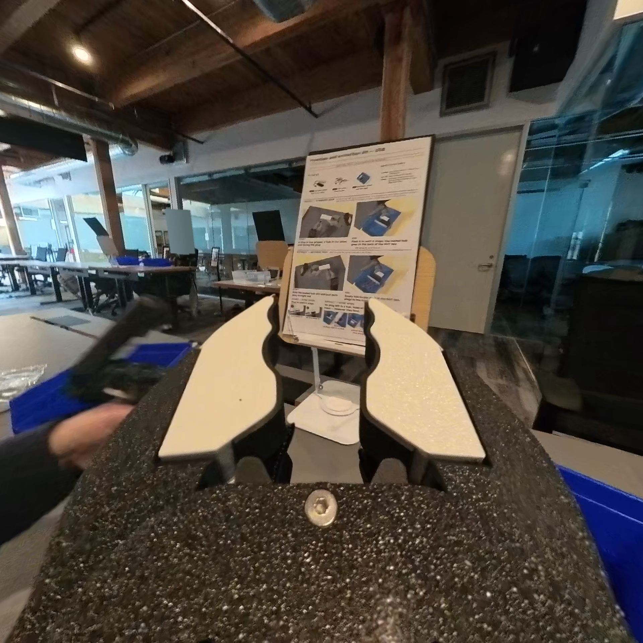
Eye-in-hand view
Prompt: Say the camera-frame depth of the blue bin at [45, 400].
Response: 0.52 metres.

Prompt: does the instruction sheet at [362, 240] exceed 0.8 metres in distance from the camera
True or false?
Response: False.

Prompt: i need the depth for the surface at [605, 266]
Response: 2.96 metres.

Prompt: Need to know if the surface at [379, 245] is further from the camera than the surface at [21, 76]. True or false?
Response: False.

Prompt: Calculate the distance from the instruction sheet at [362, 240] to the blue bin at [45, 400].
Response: 0.71 metres.

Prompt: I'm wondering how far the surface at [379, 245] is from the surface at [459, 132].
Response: 3.58 metres.

